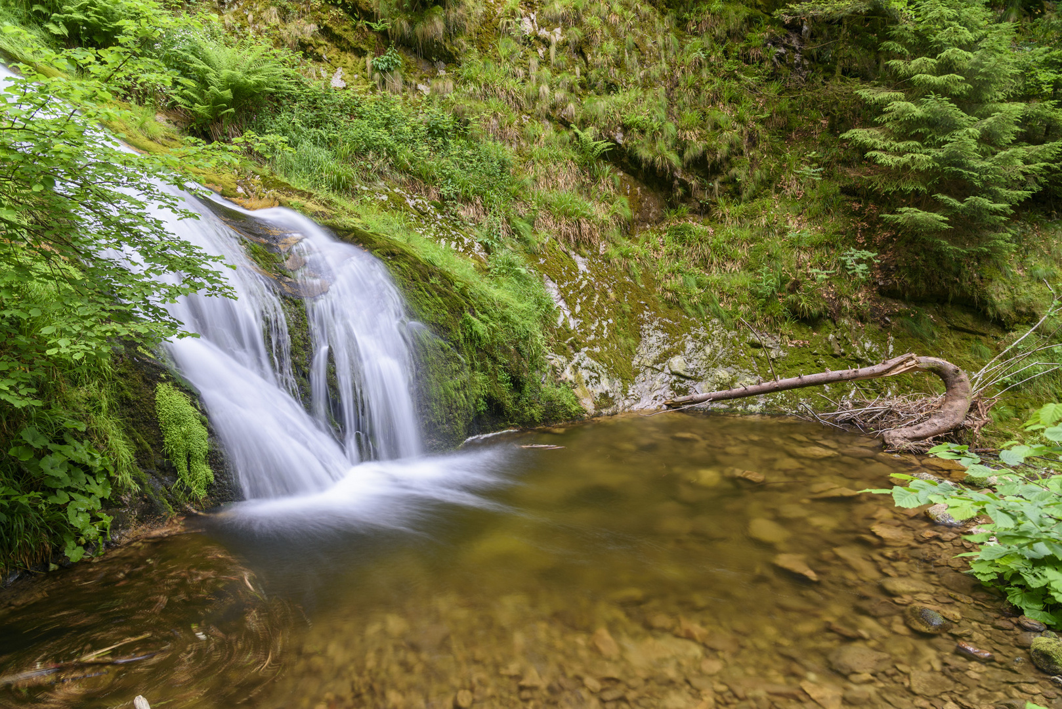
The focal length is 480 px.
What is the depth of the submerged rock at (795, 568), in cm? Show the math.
Endpoints: (773, 558), (818, 579)
Physical span ≈ 33.1 cm
Span in pixels = √((818 - 773)² + (579 - 558)²) = 50 px
Depth = focal length · physical span / span in pixels = 480 · 33.1 / 50 = 317.8 cm
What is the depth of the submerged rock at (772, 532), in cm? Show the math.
Endpoints: (749, 521), (789, 537)
Physical span ≈ 32.5 cm
Span in pixels = √((789 - 749)² + (537 - 521)²) = 43 px
Depth = focal length · physical span / span in pixels = 480 · 32.5 / 43 = 362.8 cm
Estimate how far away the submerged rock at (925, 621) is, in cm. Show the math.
Endpoints: (904, 611), (952, 627)
Physical span ≈ 27.0 cm
Span in pixels = √((952 - 904)² + (627 - 611)²) = 51 px
Depth = focal length · physical span / span in pixels = 480 · 27.0 / 51 = 254.1 cm
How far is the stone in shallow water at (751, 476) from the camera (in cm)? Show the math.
Endpoints: (734, 471), (764, 480)
Physical span ≈ 30.4 cm
Span in pixels = √((764 - 734)² + (480 - 471)²) = 31 px
Depth = focal length · physical span / span in pixels = 480 · 30.4 / 31 = 470.7 cm
